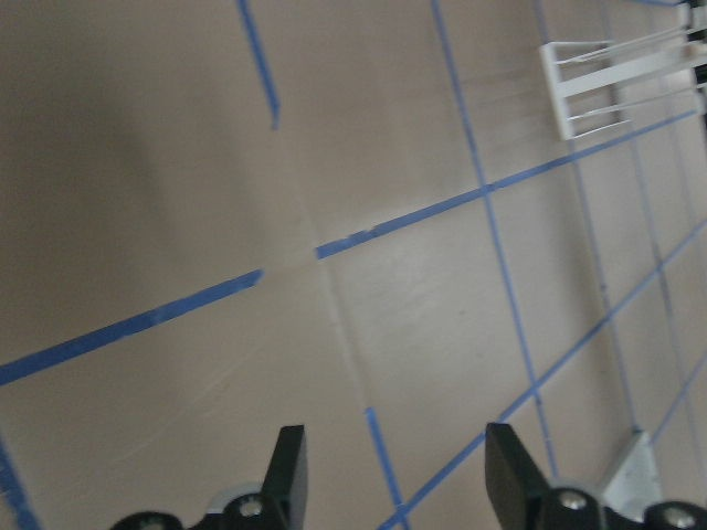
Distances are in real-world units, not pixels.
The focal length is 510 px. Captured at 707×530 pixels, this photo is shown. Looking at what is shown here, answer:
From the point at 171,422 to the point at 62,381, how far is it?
0.075 meters

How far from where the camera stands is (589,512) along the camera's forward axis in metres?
0.105

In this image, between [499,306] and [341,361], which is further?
[499,306]

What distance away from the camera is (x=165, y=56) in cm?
36.0

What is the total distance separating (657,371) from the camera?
1.036m

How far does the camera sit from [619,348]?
90.5 cm

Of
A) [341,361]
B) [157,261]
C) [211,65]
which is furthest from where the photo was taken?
[341,361]

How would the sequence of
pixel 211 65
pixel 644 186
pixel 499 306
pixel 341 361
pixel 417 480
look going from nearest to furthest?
pixel 211 65
pixel 341 361
pixel 417 480
pixel 499 306
pixel 644 186

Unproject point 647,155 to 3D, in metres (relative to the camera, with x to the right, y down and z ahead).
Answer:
(0.616, -0.237, 1.082)

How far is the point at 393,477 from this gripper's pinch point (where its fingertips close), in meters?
0.361

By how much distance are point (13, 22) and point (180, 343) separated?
217mm

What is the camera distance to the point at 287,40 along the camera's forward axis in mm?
442

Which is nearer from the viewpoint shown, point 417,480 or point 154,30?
point 154,30

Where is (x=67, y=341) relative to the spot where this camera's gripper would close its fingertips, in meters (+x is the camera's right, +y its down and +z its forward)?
(-0.182, -0.013, 0.141)

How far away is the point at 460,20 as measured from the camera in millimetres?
612

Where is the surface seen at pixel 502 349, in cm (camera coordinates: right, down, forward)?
(18.5, 10.5, 65.3)

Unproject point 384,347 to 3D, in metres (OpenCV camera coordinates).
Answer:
(0.028, 0.078, 0.497)

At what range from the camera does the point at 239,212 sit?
0.392 metres

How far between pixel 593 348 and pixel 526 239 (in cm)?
26.6

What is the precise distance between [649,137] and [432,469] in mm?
909

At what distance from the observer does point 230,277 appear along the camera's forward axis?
382 millimetres

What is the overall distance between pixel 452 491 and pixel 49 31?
0.540m

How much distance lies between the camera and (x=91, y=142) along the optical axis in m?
0.320

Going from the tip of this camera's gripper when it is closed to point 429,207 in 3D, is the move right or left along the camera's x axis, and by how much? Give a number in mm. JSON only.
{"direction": "right", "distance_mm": 67}

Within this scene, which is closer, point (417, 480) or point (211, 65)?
point (211, 65)

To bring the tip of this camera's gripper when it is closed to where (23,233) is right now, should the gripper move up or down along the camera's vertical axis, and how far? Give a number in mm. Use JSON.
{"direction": "up", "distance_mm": 76}

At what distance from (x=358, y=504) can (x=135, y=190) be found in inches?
12.69
